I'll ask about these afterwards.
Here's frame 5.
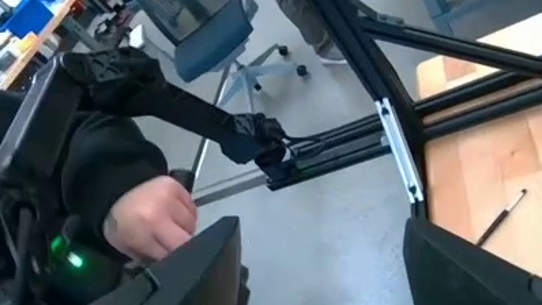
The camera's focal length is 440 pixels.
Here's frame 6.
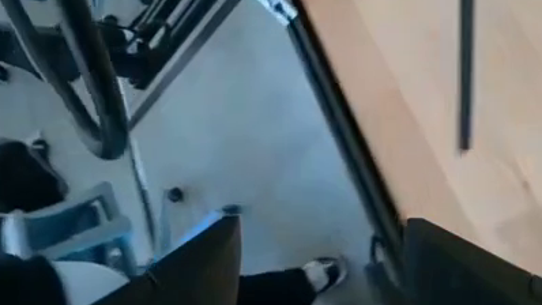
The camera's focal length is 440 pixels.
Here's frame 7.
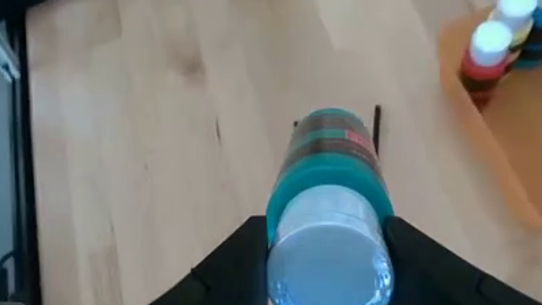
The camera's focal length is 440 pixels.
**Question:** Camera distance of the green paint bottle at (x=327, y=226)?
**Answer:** Roughly 3.4 in.

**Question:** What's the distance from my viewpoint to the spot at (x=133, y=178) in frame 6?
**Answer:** Estimated at 92.7 in.

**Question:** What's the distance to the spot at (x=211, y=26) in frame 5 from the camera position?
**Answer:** Depth: 105.0 in.

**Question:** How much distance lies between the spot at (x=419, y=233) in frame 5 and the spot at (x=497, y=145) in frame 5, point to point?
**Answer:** ~22.3 in

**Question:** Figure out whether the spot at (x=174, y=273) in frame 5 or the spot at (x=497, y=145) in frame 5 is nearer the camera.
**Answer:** The spot at (x=174, y=273) in frame 5, it seems.

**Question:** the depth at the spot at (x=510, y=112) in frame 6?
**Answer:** It's roughly 11.8 in from the lens.

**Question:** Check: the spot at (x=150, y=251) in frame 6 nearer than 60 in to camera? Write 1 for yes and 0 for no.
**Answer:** 0

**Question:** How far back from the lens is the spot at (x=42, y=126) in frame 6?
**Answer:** Around 132.0 in.

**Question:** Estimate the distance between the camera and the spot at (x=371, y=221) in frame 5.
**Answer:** 67.1 in.

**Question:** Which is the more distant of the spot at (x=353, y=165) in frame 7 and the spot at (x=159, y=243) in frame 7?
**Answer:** The spot at (x=159, y=243) in frame 7 is more distant.

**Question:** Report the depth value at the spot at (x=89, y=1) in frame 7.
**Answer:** Close to 23.6 in.

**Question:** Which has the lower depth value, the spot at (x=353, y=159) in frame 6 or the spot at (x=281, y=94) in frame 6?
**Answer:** Going with the spot at (x=353, y=159) in frame 6.

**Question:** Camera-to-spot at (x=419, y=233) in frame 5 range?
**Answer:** Somewhere near 3.7 in.

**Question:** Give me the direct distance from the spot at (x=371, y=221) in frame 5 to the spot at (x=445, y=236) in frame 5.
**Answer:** Close to 65.8 in.

